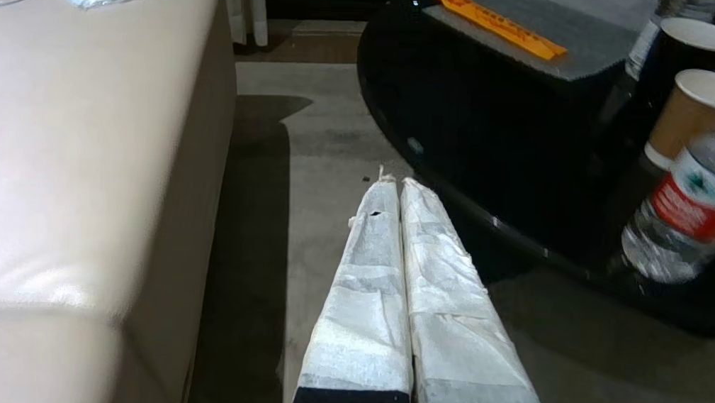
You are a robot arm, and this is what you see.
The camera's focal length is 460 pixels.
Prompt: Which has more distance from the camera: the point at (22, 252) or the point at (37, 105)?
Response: point at (37, 105)

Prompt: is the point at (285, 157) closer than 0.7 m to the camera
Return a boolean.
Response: False

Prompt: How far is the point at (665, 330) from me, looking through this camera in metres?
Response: 0.879

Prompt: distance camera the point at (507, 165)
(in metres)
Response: 0.530

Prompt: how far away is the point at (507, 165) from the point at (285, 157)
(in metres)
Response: 0.747

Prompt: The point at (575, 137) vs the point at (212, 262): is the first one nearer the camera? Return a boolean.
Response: True

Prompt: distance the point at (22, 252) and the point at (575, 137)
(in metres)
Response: 0.615

